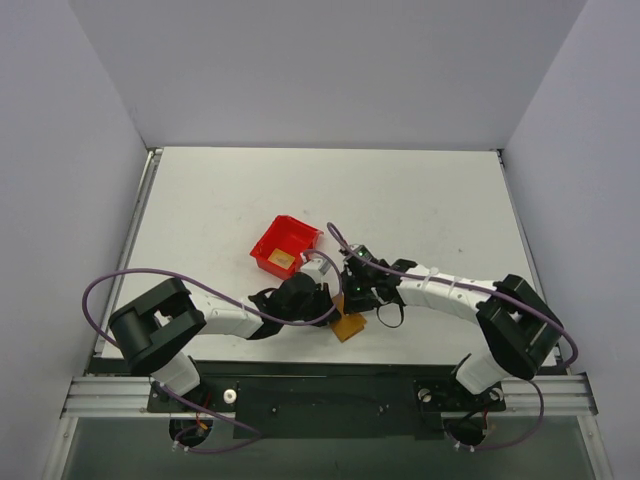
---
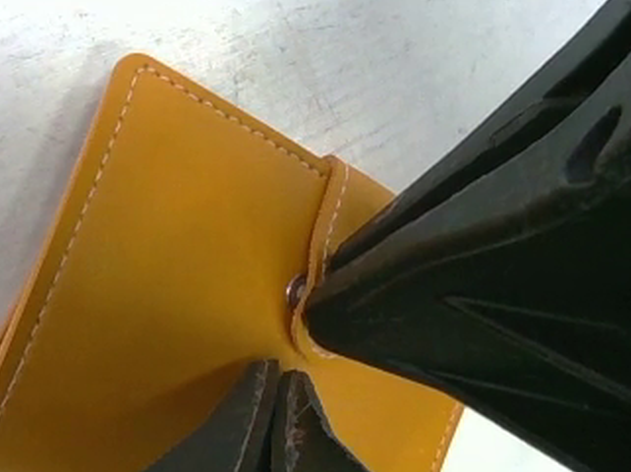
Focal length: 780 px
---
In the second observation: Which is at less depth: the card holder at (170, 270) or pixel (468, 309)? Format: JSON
{"estimate": "pixel (468, 309)"}
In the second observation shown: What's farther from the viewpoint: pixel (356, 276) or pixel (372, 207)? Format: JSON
{"estimate": "pixel (372, 207)"}
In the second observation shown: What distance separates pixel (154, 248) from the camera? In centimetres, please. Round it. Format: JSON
{"estimate_cm": 14}
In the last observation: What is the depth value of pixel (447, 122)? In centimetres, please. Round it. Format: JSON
{"estimate_cm": 19}
